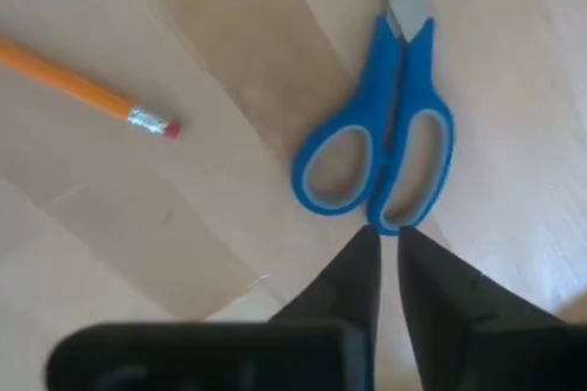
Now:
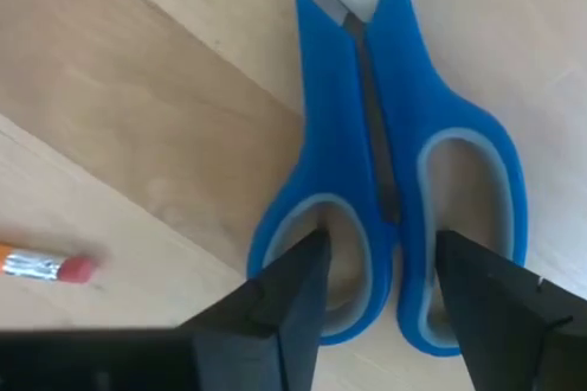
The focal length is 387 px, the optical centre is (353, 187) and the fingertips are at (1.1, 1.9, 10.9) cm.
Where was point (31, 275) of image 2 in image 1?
[142, 125]
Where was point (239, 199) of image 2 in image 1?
[297, 111]
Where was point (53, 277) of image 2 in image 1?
[158, 131]
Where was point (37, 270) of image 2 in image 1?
[147, 123]
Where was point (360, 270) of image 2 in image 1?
[354, 174]
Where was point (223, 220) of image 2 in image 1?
[282, 123]
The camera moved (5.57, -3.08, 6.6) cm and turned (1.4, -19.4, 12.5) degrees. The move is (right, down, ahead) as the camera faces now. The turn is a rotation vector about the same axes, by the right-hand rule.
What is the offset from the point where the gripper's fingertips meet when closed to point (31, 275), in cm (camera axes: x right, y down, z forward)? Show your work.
In image 1: (142, 125)
Lens distortion: small
With the camera's turn undone = (142, 125) rotated by (-1.4, 19.4, -12.5) degrees = (284, 170)
Parallax in x = 284 - 31 = 253 px
Pixels from centre = 284 - 353 = -69 px
Depth = (focal length * move right - pixels from centre * move ahead) / parallax = (387 * 5.57 - (-69) * 6.6) / 253 = (2155.59 - (-455.4)) / 253 = 2610.99 / 253 = 10.3 cm
Right of the camera = (x - centre x) * depth / focal length = (31 - 353) * 10.3 / 387 = -8.6 cm
Down from the camera = (y - centre y) * depth / focal length = (275 - 187) * 10.3 / 387 = 2.3 cm
Offset = (right, down, depth) - fingertips = (-8.6, 2.3, 10.3) - (1.1, 1.9, 10.9) = (-9.7, 0.4, -0.6) cm
Would the fingertips close on that exact spot? no
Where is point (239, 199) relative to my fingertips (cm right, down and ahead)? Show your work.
In image 1: (297, 111)
Lens distortion: small
With the camera's turn undone = (297, 111) rotated by (-1.4, 19.4, -12.5) degrees = (414, 120)
Parallax in x = 414 - 239 = 175 px
Pixels from centre = 414 - 353 = 61 px
Depth = (focal length * move right - pixels from centre * move ahead) / parallax = (387 * 5.57 - 61 * 6.6) / 175 = (2155.59 - 402.6) / 175 = 1752.99 / 175 = 10.0 cm
Right of the camera = (x - centre x) * depth / focal length = (239 - 353) * 10.0 / 387 = -2.9 cm
Down from the camera = (y - centre y) * depth / focal length = (199 - 187) * 10.0 / 387 = 0.3 cm
Offset = (right, down, depth) - fingertips = (-2.9, 0.3, 10.0) - (1.1, 1.9, 10.9) = (-4.0, -1.6, -0.9) cm
Would the fingertips close on that exact spot? maybe
